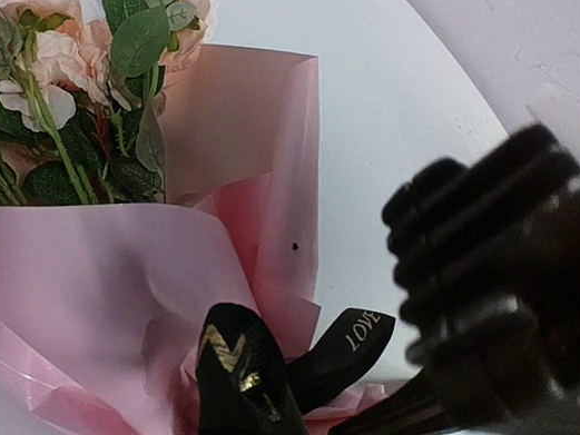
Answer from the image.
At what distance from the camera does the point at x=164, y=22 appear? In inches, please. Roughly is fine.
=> Close to 7 in.
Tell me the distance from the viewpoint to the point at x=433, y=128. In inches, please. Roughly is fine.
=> About 17 in from the camera.
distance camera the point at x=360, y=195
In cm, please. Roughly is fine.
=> Somewhere near 31 cm.
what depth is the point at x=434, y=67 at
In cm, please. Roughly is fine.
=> It's 50 cm away.
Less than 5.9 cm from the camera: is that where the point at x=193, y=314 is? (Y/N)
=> N.
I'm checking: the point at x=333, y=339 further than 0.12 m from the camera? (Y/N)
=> Y.
